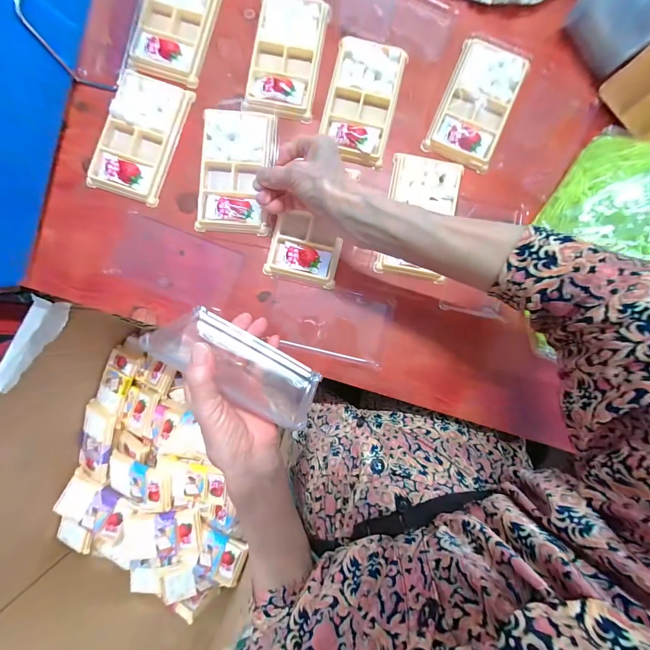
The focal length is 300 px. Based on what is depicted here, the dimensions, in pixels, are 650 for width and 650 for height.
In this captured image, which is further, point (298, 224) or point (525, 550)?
point (298, 224)

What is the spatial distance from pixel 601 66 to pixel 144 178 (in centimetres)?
53.9

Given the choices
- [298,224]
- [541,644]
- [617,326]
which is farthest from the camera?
[298,224]

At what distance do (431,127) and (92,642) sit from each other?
36.22 inches

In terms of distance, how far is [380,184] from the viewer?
1.162 feet

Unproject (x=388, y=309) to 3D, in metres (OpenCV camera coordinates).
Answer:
(0.072, -0.018, 0.339)

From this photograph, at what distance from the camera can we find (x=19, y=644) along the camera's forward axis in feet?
1.496

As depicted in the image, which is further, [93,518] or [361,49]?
[93,518]

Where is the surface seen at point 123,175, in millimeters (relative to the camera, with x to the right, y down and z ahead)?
(-224, -166, 335)

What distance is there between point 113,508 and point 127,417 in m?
0.167

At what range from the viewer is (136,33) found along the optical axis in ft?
1.117

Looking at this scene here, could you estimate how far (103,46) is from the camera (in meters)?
0.360

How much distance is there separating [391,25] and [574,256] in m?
0.356

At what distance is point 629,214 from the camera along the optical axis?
29.3 centimetres

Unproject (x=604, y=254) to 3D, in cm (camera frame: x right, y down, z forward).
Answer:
(17.4, -4.4, 18.9)

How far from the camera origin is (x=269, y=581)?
0.892ft

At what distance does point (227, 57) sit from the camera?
0.353 m

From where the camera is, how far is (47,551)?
573 millimetres

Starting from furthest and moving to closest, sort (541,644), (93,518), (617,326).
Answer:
(93,518) > (617,326) > (541,644)

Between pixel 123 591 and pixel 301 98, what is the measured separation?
870 mm

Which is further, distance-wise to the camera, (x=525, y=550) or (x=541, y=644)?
(x=525, y=550)

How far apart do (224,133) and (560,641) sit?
0.454 m

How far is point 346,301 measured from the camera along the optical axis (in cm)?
34.5
